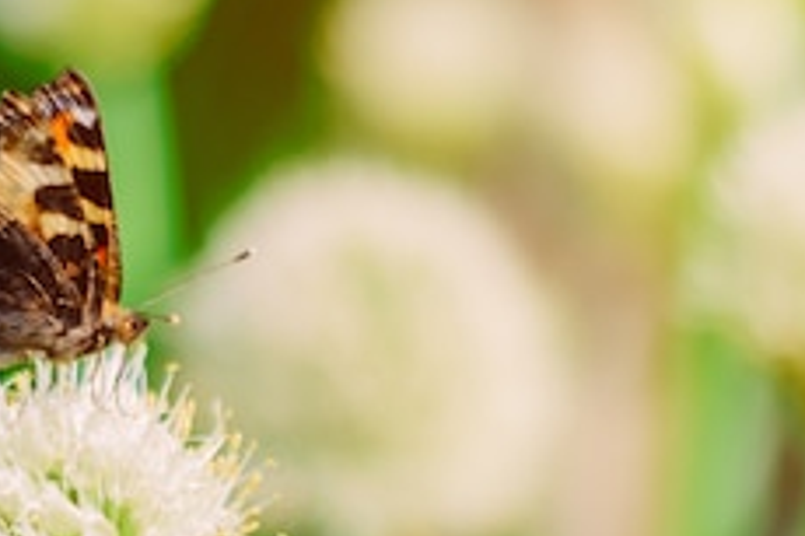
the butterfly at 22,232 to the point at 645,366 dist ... 0.065 meters
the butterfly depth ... 0.317 meters
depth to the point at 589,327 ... 0.333 meters
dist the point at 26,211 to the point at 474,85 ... 0.048 meters
